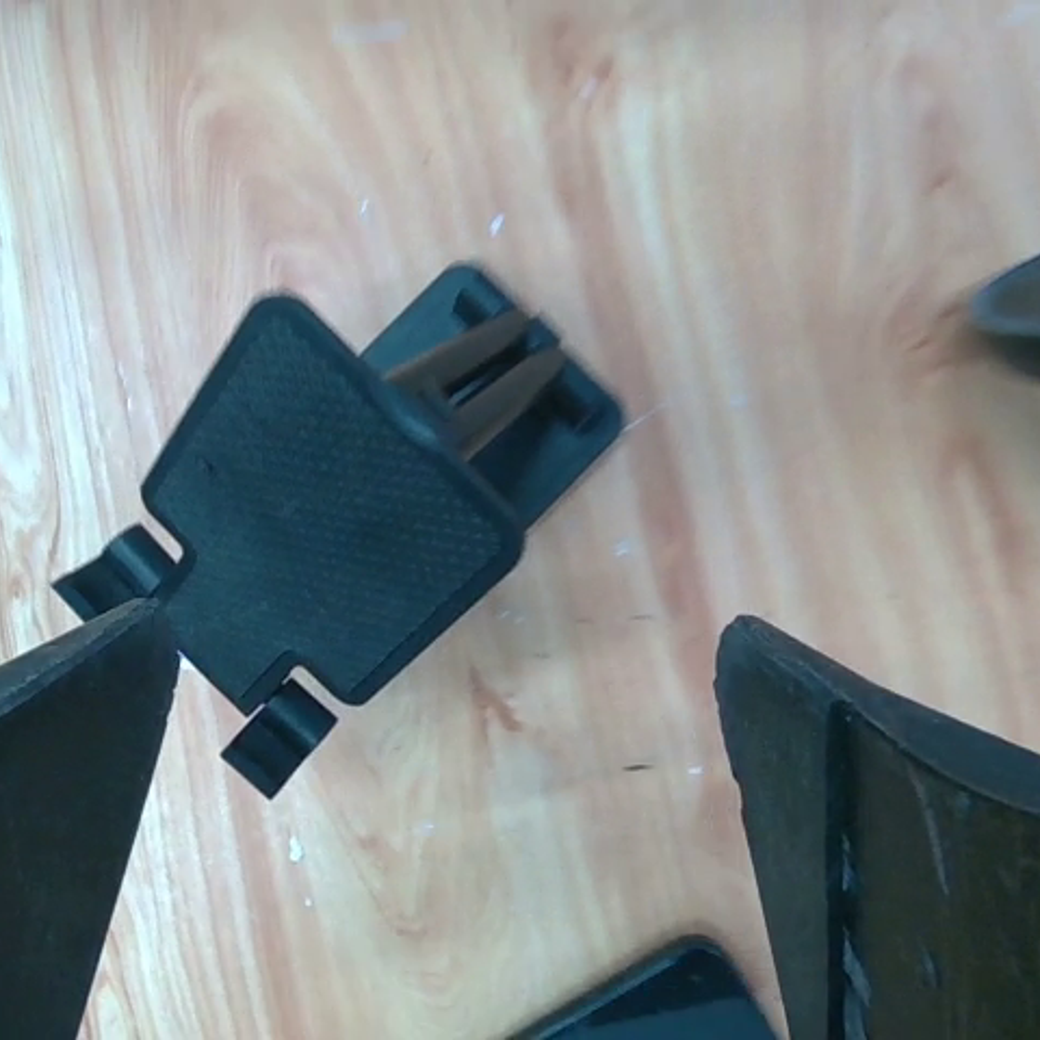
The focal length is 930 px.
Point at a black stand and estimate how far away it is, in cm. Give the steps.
Pixel: (356, 475)
Edge pixels: (212, 370), (459, 614)
Apparent span = sqrt((459 - 212)^2 + (614 - 370)^2) = 347 px
Real span: about 6.8 cm
Distance = focal length * real span / apparent span = 930 * 6.8 / 347 = 18.2 cm
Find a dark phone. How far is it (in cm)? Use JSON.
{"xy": [674, 997], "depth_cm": 26.3}
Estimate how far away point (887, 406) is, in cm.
28.1
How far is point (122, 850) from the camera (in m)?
0.129
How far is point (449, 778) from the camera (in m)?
0.273
